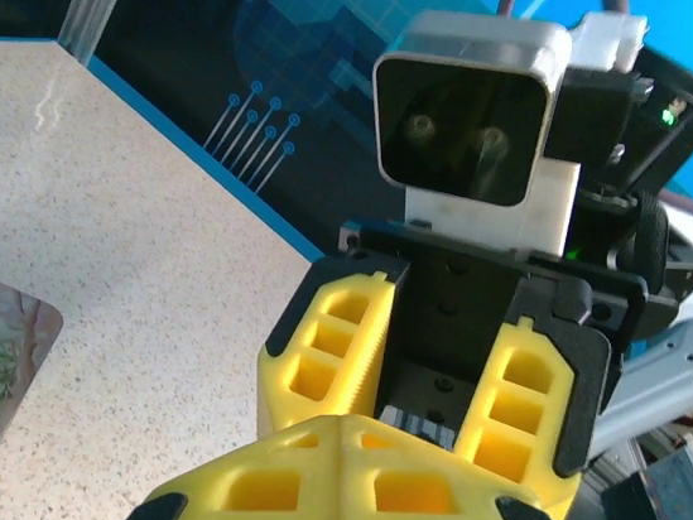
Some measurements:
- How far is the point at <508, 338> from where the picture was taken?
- about 12.5 cm
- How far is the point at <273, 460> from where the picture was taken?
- about 7.2 cm
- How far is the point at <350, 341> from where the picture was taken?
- about 12.9 cm
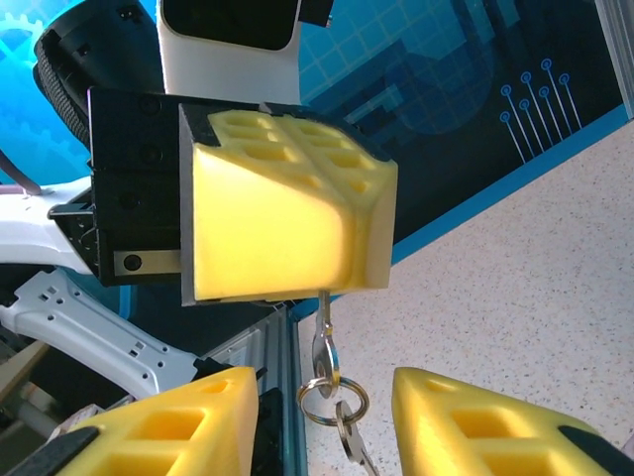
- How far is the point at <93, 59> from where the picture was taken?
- about 17.9 cm
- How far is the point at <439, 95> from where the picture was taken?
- about 64.7 cm
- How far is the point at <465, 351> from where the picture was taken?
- about 44.1 cm
